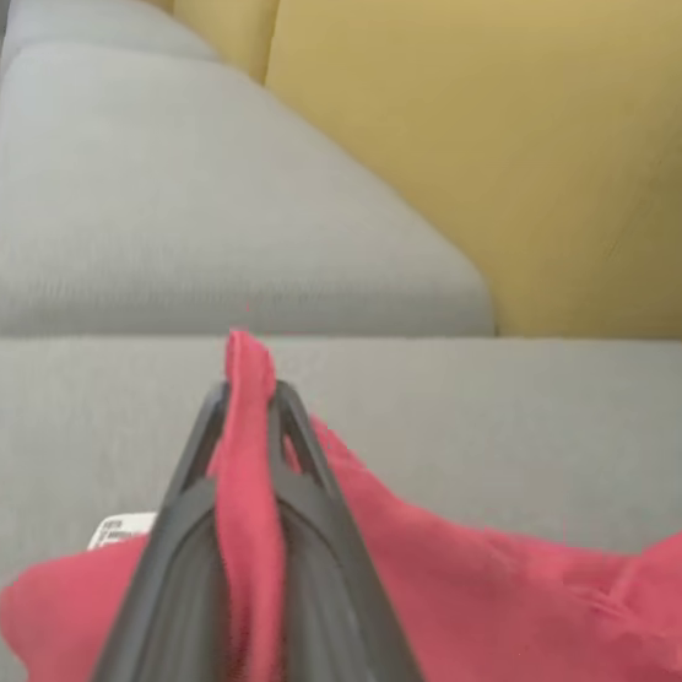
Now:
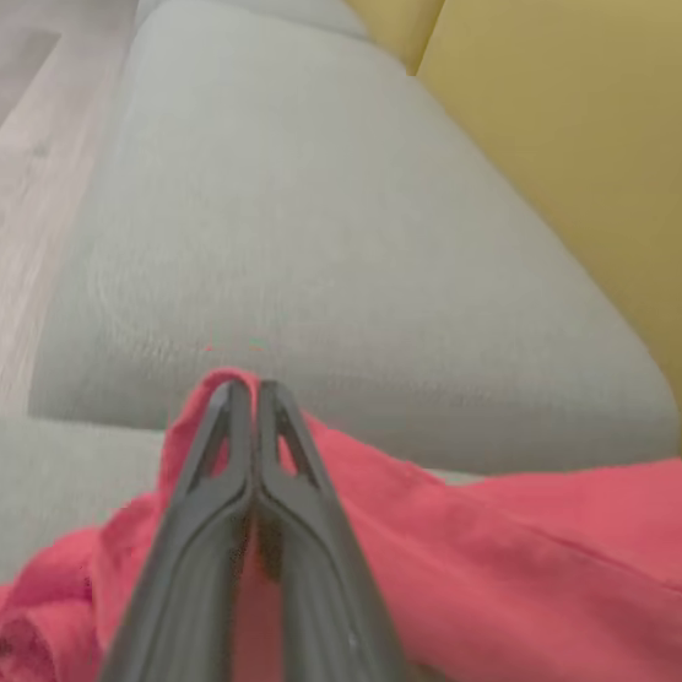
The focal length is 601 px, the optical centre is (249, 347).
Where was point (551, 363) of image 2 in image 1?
[374, 262]
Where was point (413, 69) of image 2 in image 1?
[261, 79]
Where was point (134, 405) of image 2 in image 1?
[37, 337]
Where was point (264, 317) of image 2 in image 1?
[134, 254]
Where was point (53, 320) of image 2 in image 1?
out of view
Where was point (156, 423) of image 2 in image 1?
[59, 349]
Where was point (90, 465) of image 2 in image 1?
out of view
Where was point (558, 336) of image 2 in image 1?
[379, 244]
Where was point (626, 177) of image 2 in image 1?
[426, 126]
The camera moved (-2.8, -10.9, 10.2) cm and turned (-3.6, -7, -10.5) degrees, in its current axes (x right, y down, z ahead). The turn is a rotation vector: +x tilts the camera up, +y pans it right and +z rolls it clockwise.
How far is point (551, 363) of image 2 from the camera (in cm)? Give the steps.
Match in image 1: (374, 262)
Lens distortion: small
With the camera's turn undone = (374, 262) rotated by (3.6, 7, 10.5) degrees = (472, 252)
Parallax in y = 252 - 363 = -111 px
Pixels from centre = 252 - 347 = -95 px
Depth = (focal length * move down - pixels from centre * move ahead) / parallax = (601 * (-10.9) - (-95) * 10.2) / (-111) = (-6550.9 - (-969)) / (-111) = -5581.9 / (-111) = 50.3 cm
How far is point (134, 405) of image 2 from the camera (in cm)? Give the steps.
Match in image 1: (37, 337)
Lens distortion: small
With the camera's turn undone = (37, 337) rotated by (3.6, 7, 10.5) degrees = (124, 269)
Parallax in y = 269 - 405 = -136 px
Pixels from centre = 269 - 347 = -78 px
Depth = (focal length * move down - pixels from centre * move ahead) / parallax = (601 * (-10.9) - (-78) * 10.2) / (-136) = (-6550.9 - (-795.6)) / (-136) = -5755.3 / (-136) = 42.3 cm
